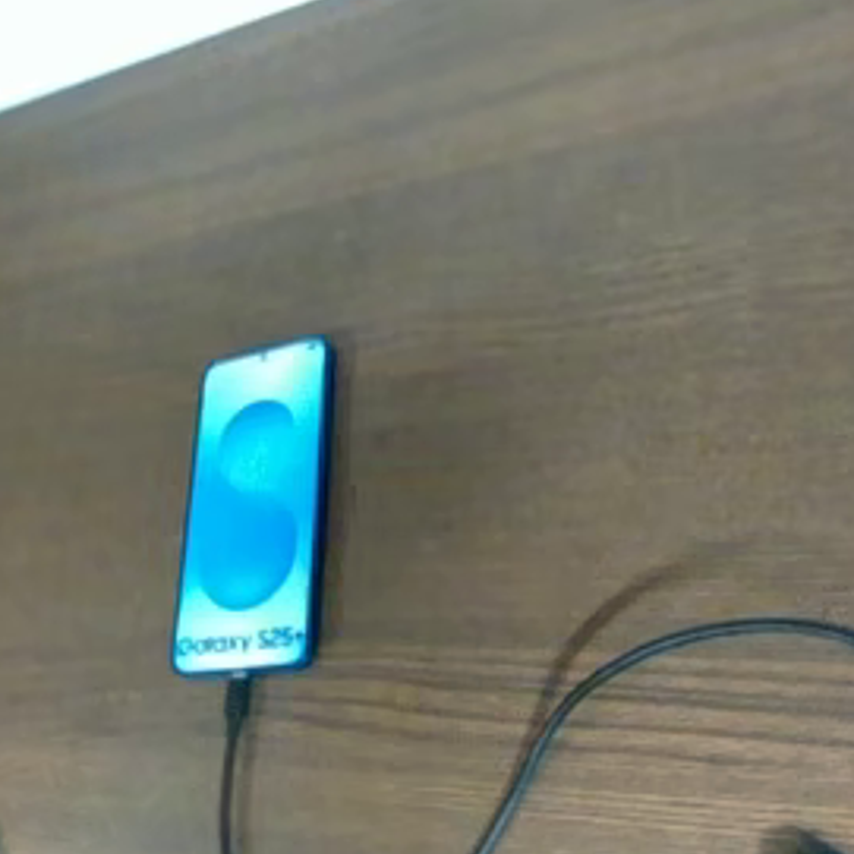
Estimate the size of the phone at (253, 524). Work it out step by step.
Physical span ≈ 15.6 cm
Opposite edges: (241, 668), (270, 348)
Span in pixels = √((270 - 241)² + (668 - 348)²) = 321 px
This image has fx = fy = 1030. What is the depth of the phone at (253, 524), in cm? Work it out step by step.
Distance from the camera = focal length × physical span / span in pixels = 1030 × 15.6 / 321 = 50.1 cm
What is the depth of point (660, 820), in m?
0.35
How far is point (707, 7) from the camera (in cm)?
46.3
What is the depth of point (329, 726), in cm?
42.6
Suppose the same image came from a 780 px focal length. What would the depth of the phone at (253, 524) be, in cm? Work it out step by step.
Distance from the camera = focal length × physical span / span in pixels = 780 × 15.6 / 321 = 37.9 cm
